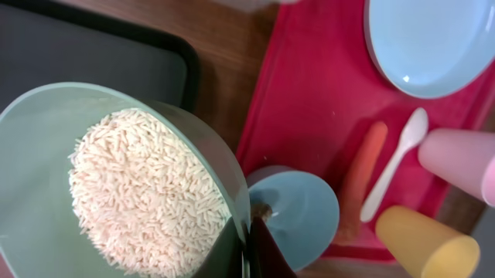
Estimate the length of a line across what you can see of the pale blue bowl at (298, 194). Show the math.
Real size ~ 10.5 cm
Edges: (273, 166), (324, 250)
Size in pixels = sqrt((324 - 273)**2 + (250 - 166)**2) = 98 px
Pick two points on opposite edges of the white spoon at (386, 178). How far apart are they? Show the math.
Real size ~ 15.6 cm
Edges: (361, 220), (426, 112)
Size in pixels = sqrt((426 - 361)**2 + (220 - 112)**2) = 126 px
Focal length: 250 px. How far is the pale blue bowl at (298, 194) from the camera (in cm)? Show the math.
Depth = focal length * real size / size in pixels = 250 * 10.5 / 98 = 26.8 cm
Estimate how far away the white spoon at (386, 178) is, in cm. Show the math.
Depth = focal length * real size / size in pixels = 250 * 15.6 / 126 = 31.0 cm
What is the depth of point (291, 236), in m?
0.287
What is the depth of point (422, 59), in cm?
28.3
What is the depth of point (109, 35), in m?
0.207
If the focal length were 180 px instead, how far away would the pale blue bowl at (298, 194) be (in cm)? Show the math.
Depth = focal length * real size / size in pixels = 180 * 10.5 / 98 = 19.3 cm
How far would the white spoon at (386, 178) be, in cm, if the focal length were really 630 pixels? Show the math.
Depth = focal length * real size / size in pixels = 630 * 15.6 / 126 = 78.0 cm
